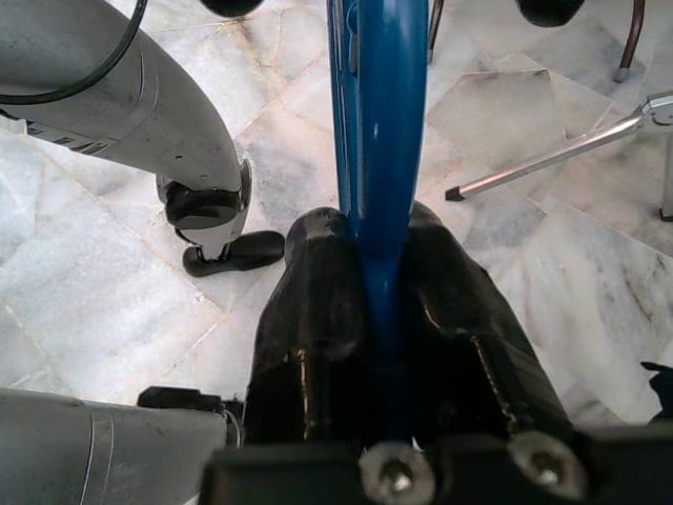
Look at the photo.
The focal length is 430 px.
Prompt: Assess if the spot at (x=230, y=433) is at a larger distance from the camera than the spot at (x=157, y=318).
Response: No.

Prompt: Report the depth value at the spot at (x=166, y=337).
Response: The depth is 30.9 inches.

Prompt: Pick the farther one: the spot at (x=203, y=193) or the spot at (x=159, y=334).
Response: The spot at (x=159, y=334).

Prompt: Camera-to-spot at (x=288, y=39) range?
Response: Around 40.8 inches.

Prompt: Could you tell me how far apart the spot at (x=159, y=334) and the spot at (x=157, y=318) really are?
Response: 1.2 inches

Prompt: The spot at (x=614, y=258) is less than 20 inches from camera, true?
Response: No.

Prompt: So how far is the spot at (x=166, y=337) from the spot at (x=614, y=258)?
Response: Approximately 35.7 inches.

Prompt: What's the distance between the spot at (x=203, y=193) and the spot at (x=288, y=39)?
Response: Looks like 29.7 inches.

